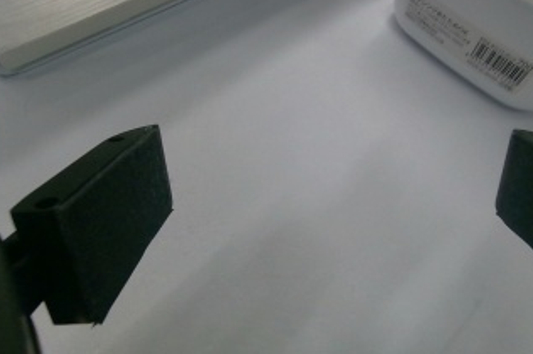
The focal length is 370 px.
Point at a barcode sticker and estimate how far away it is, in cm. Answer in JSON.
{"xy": [508, 69], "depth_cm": 17.1}
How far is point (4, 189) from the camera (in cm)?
14.2
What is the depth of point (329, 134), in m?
0.170
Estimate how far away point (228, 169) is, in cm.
15.6
